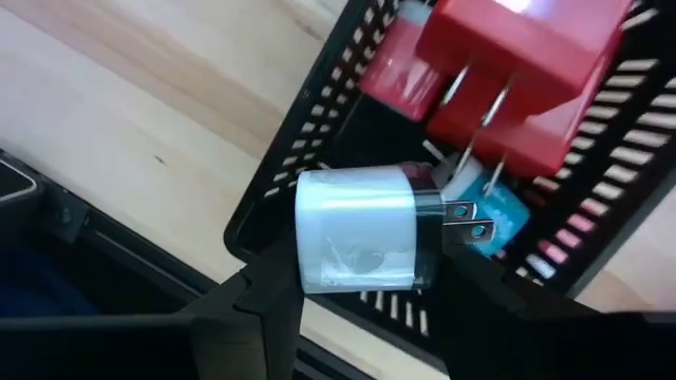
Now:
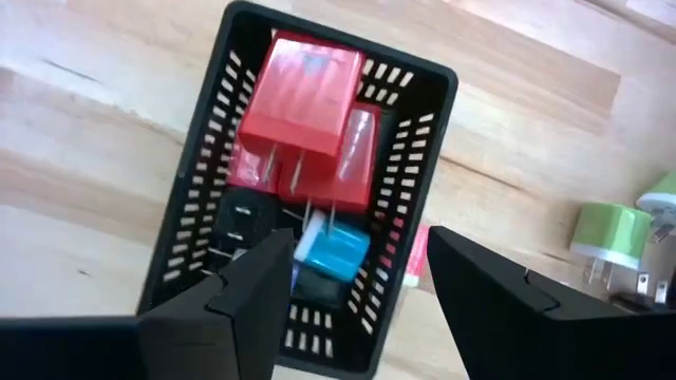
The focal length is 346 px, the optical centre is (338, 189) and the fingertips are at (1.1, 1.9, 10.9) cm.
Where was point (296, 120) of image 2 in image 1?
[541, 16]
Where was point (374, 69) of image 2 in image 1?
out of view
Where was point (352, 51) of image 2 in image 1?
out of view
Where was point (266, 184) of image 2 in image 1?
[414, 105]
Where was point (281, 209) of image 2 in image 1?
[422, 141]
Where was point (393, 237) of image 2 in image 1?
[578, 225]
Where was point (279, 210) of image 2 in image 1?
[418, 144]
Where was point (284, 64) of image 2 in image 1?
out of view
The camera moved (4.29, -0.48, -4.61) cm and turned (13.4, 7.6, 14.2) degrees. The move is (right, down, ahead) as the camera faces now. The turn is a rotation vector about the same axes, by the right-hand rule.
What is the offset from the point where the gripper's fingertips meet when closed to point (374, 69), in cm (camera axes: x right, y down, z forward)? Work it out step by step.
Same point in image 1: out of view, so can't triangulate
Estimated depth ≈ 17.3 cm
Right of the camera = (x - centre x) × depth / focal length = (374 - 338) × 17.3 / 346 = 1.8 cm
Down from the camera = (y - centre y) × depth / focal length = (69 - 189) × 17.3 / 346 = -6.0 cm
From the fingertips = (right, down, depth) - fingertips = (1.8, -6.0, 17.3) - (1.1, 1.9, 10.9) = (0.7, -7.9, 6.4) cm
Is that point where the fingertips would close? no
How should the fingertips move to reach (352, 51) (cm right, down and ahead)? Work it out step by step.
Same point in image 1: out of view, so can't triangulate
Estimated depth ≈ 15.9 cm
Right of the camera = (x - centre x) × depth / focal length = (352 - 338) × 15.9 / 346 = 0.6 cm
Down from the camera = (y - centre y) × depth / focal length = (51 - 189) × 15.9 / 346 = -6.3 cm
From the fingertips = (right, down, depth) - fingertips = (0.6, -6.3, 15.9) - (1.1, 1.9, 10.9) = (-0.5, -8.2, 5.0) cm
Is that point where the fingertips would close? no
